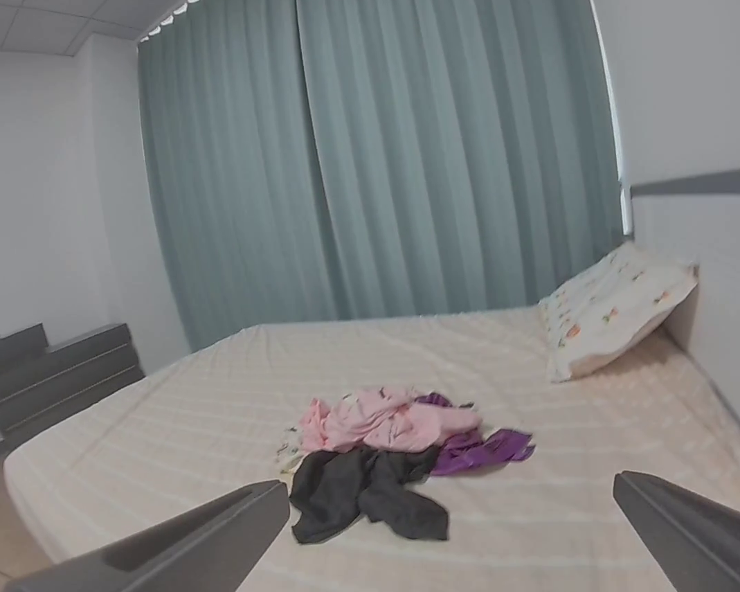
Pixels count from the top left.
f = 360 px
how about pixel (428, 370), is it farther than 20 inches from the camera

Yes.

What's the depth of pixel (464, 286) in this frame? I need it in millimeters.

1853 millimeters.

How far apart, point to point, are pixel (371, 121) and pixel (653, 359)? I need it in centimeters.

174.7 centimeters.

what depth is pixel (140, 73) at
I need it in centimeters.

263.2 centimeters.

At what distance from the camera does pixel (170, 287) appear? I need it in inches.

117.9 inches.

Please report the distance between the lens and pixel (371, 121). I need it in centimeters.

185.6 centimeters.

